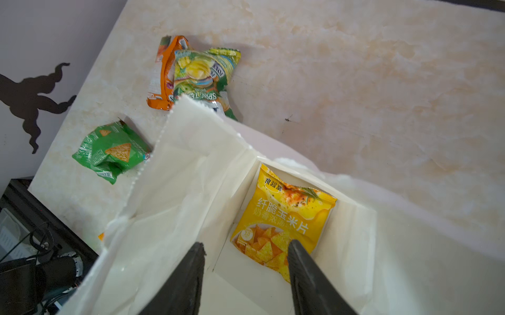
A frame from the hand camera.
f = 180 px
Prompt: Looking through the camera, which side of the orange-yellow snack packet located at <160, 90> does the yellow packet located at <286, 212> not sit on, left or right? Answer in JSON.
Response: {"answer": "left"}

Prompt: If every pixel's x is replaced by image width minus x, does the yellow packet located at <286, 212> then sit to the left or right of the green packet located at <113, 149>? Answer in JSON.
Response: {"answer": "left"}

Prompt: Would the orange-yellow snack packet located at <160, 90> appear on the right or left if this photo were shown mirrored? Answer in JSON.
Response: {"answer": "right"}

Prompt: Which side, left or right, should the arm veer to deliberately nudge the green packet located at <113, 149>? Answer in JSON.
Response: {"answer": "left"}

